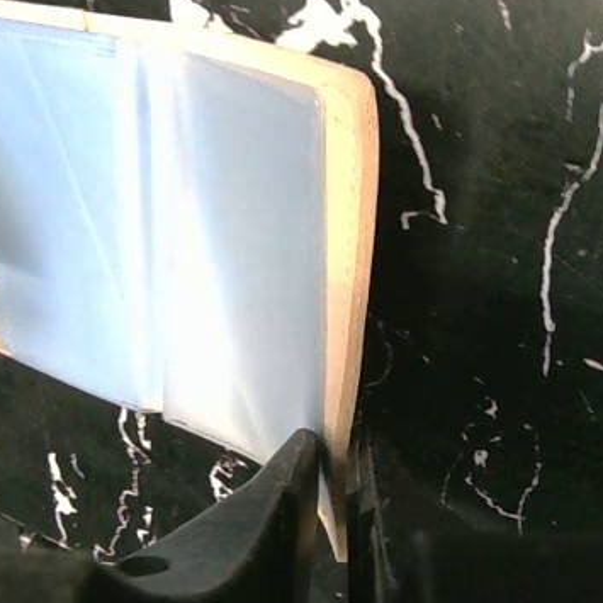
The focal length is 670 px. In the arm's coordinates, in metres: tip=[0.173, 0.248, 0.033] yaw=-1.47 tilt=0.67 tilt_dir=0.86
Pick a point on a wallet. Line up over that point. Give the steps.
Wallet: pixel (155, 187)
Where the gripper would land: (333, 439)
Offset right in the image ~ -0.055 m
Offset up in the image ~ 0.050 m
Image right, in the arm's axes = (cos(yaw), sin(yaw)) = (cos(-1.47), sin(-1.47)) = (0.101, -0.995)
Image up, in the arm's axes = (-sin(yaw), cos(yaw)) = (0.995, 0.101)
Move = offset right * image right + offset up * image up = -0.055 * (0.101, -0.995) + 0.050 * (0.995, 0.101) = (0.044, 0.060) m
New position = tip + move = (0.173, 0.248) + (0.044, 0.060) = (0.217, 0.308) m
Length of the move = sqrt(0.044**2 + 0.060**2) = 0.074 m
Lined up before moving (within 0.02 m)? 0.074 >= 0.02, so no
